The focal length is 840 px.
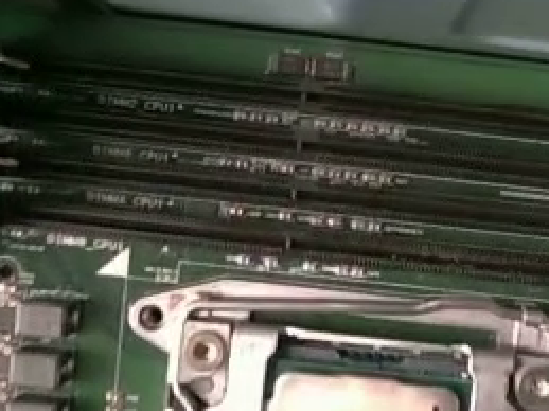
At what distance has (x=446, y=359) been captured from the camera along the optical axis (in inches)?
6.83

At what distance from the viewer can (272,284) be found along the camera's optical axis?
0.584 ft

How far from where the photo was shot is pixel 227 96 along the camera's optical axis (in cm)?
17.8

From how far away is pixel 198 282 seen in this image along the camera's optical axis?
0.18m

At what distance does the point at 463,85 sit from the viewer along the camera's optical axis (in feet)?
0.57

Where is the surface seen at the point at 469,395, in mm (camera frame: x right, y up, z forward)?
(41, -40, 171)

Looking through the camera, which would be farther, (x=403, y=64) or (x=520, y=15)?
(x=403, y=64)

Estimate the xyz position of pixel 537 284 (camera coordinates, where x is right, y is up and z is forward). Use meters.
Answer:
(0.056, -0.017, 0.173)

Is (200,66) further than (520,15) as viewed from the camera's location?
Yes

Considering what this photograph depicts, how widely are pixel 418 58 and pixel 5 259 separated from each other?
9.7cm

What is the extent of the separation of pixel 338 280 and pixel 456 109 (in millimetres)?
44

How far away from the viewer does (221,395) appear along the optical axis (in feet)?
0.58

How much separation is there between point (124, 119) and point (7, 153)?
0.03m

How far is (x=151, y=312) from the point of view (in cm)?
18.3

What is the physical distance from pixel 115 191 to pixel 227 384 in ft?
0.15

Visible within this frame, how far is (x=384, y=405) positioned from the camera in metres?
0.17

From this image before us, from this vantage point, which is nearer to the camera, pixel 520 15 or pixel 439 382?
pixel 520 15

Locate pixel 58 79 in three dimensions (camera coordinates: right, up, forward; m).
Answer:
(-0.045, 0.026, 0.181)

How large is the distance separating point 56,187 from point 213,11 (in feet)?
0.16

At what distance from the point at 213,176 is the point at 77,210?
0.03 metres

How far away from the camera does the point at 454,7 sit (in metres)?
0.15
